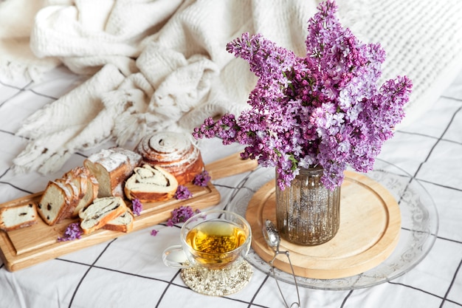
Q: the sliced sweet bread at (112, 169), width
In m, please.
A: 0.08
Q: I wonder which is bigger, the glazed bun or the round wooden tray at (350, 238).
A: round wooden tray
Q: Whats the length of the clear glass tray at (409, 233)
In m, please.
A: 0.30
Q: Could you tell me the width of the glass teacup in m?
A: 0.08
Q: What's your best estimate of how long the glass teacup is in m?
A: 0.13
